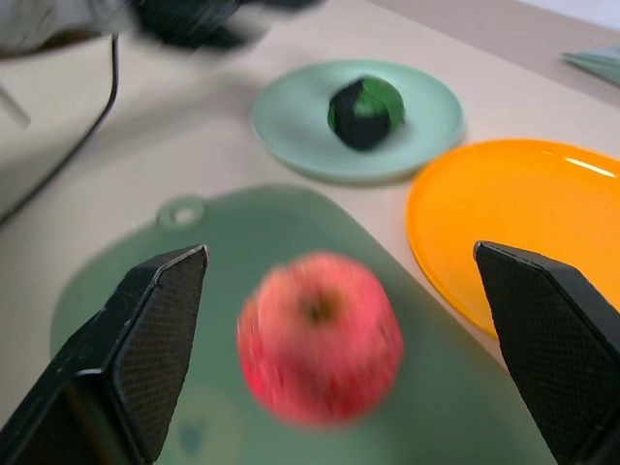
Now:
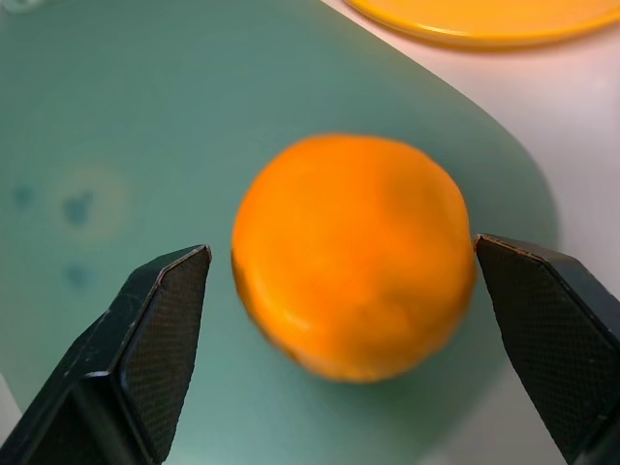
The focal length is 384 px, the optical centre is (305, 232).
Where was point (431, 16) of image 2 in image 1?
hidden
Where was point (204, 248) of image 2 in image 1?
on the gripper
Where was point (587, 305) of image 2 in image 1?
on the gripper
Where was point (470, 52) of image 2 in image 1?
hidden
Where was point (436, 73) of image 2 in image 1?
hidden
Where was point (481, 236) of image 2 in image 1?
on the gripper
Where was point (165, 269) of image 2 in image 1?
on the gripper
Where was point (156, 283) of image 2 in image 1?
on the gripper
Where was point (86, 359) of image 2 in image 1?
on the gripper
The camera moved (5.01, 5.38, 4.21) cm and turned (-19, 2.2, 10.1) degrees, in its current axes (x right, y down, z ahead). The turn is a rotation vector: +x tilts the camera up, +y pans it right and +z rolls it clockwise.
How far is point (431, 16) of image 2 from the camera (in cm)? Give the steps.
Match in image 1: hidden, so can't triangulate
Depth ≈ 18.5 cm
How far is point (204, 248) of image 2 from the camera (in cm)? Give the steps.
Match in image 1: it moves with the camera, so can't triangulate
Depth ≈ 9.3 cm
